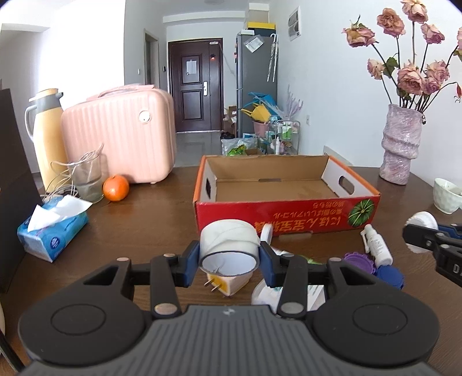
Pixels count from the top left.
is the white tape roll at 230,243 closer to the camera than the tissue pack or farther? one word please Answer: Closer.
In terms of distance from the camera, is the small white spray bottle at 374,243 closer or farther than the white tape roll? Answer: Farther.
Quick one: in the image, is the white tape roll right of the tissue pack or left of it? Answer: Right.
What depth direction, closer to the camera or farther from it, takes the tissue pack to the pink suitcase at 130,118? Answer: Farther.
